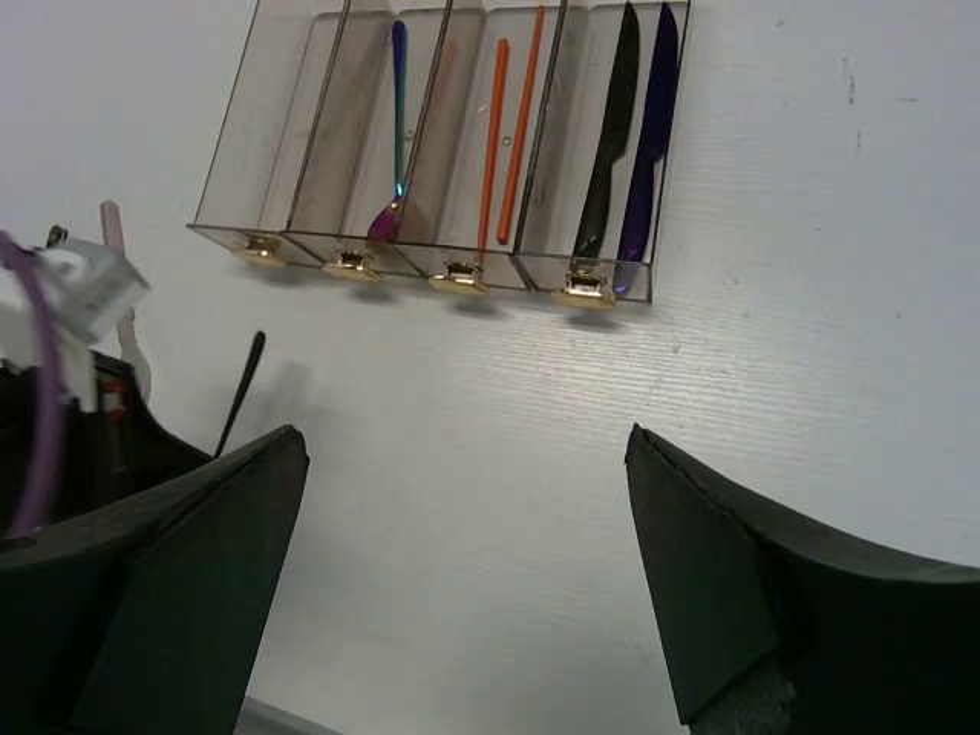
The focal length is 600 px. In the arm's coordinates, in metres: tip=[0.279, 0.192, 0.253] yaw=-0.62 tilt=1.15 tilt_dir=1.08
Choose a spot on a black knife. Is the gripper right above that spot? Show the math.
Black knife: at (620, 98)
Spot straight below the gripper: (587, 493)
Offset right in the image ≈ 0.032 m
Offset up in the image ≈ 0.270 m
Image right, in the arm's axes = (cos(yaw), sin(yaw)) = (cos(-0.62), sin(-0.62)) = (0.814, -0.581)
Image up, in the arm's axes = (-sin(yaw), cos(yaw)) = (0.581, 0.814)
Move = offset right · image right + offset up · image up = 0.032 · (0.814, -0.581) + 0.270 · (0.581, 0.814) = (0.183, 0.201) m
Goal = tip + move = (0.279, 0.192) + (0.183, 0.201) = (0.462, 0.393) m
Distance to move = √(0.183² + 0.201²) = 0.272 m
Lined up (within 0.02 m)? 0.272 ≥ 0.02, so no
